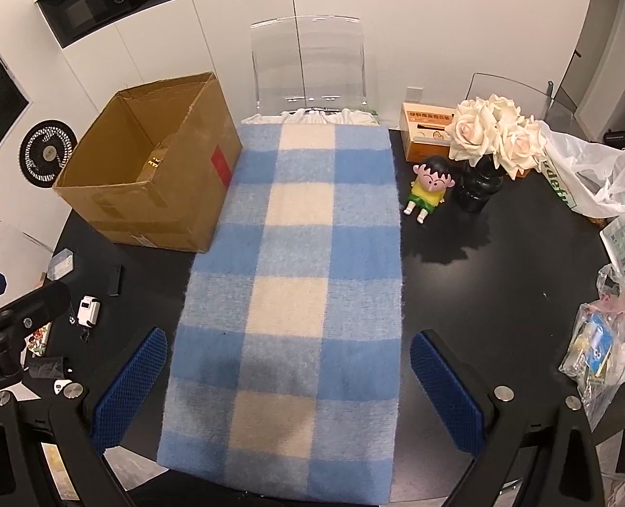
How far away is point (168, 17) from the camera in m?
0.871

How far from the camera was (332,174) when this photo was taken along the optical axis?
0.605 meters

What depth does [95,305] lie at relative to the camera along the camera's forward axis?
485 mm

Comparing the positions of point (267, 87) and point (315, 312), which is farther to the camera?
point (267, 87)

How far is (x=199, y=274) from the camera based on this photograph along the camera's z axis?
0.523 meters

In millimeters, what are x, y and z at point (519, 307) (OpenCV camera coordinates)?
(406, 107, 462)

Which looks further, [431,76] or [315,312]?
[431,76]

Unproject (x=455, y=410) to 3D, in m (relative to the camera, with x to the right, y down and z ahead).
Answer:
(0.051, 0.055, 0.084)

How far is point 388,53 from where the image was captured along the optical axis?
3.571 ft

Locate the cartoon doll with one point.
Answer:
(427, 191)

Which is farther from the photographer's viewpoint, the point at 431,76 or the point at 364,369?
the point at 431,76

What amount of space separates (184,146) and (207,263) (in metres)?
0.224

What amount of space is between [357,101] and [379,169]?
672 millimetres

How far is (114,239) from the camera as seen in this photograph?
1.779ft

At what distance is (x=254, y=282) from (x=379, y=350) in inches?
9.63

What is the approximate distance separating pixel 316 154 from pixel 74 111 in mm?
1555

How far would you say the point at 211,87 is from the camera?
457mm

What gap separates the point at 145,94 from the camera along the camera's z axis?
51.4cm
